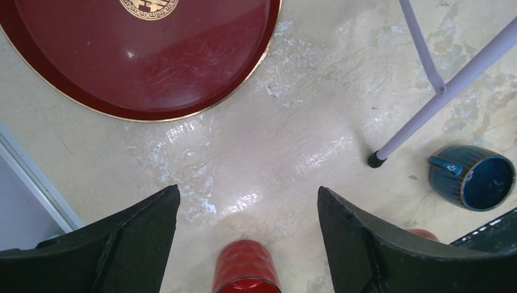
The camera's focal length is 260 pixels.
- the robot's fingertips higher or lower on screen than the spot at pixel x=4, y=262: higher
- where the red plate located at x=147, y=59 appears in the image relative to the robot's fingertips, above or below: above
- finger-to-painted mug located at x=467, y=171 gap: 12.6 inches
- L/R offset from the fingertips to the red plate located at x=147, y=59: 5.0 inches to the left
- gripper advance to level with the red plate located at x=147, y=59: 8.0 inches
